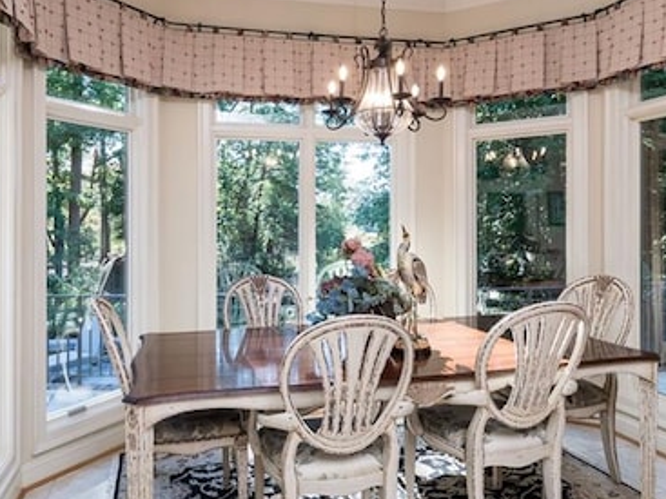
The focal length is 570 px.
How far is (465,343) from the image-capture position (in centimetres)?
287

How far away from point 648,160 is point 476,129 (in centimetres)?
120

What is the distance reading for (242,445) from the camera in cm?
253

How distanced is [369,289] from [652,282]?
2282mm

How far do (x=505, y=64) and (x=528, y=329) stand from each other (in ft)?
8.24

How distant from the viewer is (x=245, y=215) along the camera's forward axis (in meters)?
4.14

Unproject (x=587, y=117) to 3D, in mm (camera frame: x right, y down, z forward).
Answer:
(1768, -924, 3976)

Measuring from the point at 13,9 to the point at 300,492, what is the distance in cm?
234

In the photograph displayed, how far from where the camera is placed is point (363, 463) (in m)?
2.21

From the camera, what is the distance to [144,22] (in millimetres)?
3567

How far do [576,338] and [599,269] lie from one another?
5.76ft

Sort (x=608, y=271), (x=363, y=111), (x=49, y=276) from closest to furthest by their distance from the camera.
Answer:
(x=363, y=111), (x=49, y=276), (x=608, y=271)

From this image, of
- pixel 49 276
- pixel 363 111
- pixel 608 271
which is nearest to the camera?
pixel 363 111

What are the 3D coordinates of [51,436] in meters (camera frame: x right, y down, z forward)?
(-1.58, 1.05, 3.18)

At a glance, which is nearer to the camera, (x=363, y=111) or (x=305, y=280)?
(x=363, y=111)

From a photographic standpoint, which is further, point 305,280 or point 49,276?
point 305,280

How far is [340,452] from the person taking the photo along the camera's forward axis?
2166 mm

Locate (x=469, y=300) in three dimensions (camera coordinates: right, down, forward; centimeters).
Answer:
(104, 39, 439)

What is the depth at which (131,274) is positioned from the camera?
3753mm

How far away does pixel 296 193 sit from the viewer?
14.0 feet

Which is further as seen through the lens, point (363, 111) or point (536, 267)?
point (536, 267)

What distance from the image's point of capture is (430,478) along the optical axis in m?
3.12

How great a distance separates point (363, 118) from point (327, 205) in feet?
5.25
